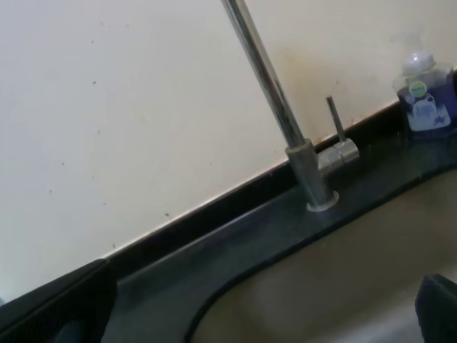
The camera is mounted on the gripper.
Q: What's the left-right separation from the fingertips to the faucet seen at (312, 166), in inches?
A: right 1.3 inches
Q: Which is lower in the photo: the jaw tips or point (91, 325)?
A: point (91, 325)
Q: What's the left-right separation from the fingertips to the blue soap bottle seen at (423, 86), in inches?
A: right 5.7 inches
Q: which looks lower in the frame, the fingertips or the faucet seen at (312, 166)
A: the fingertips
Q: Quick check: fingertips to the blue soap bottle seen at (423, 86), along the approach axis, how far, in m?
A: 0.266 meters
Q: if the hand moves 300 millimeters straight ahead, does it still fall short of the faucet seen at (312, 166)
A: no
